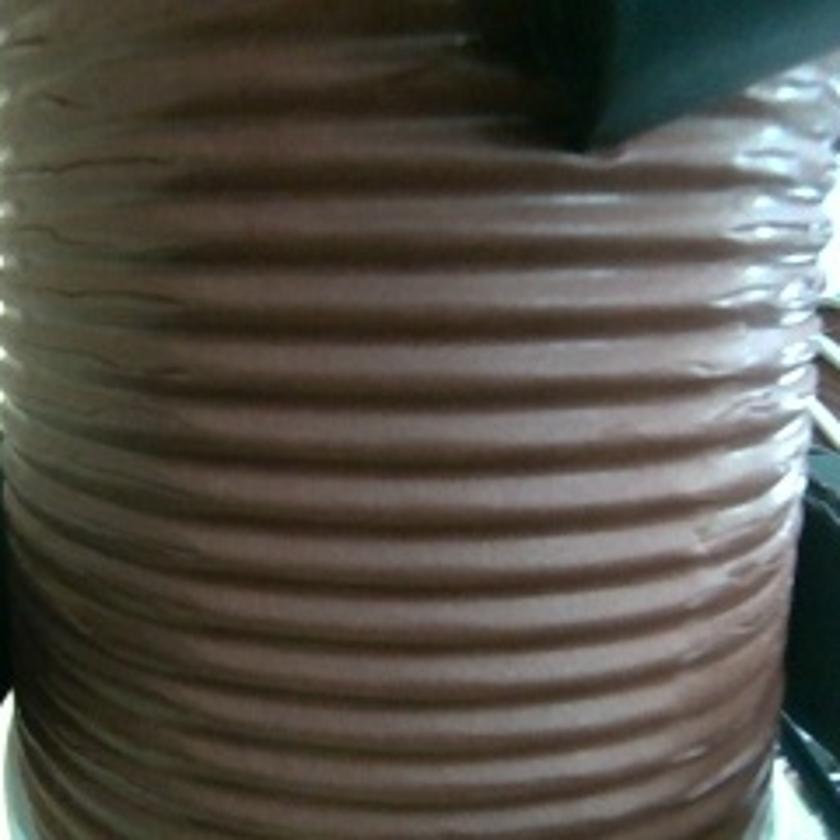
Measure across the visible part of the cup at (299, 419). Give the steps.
Physical span ~ 6.5 cm
Edge pixels: (5, 419), (806, 419)
Span in pixels = 806 - 5 = 801 px
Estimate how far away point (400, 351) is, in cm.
4.7
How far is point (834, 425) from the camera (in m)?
0.215
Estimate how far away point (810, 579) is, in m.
0.074
